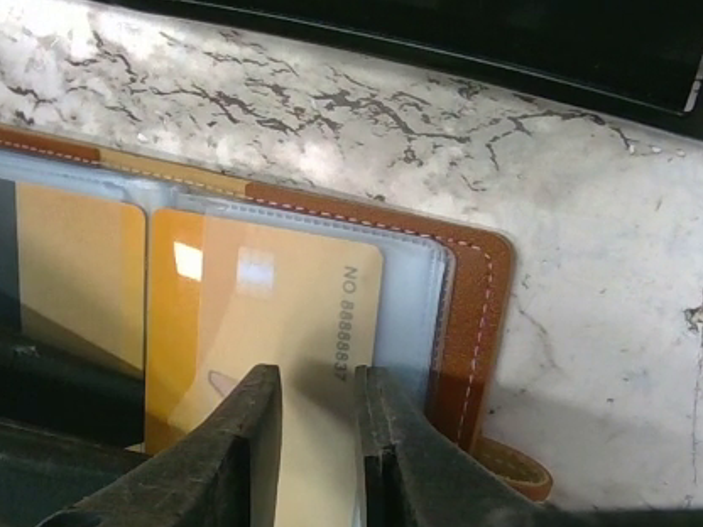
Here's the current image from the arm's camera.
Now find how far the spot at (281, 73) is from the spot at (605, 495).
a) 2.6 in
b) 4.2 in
b)
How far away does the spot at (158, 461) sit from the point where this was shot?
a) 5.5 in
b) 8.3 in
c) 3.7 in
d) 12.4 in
c)
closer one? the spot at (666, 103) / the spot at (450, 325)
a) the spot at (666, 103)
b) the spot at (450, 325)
a)
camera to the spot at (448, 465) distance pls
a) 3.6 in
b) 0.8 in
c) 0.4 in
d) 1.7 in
a)
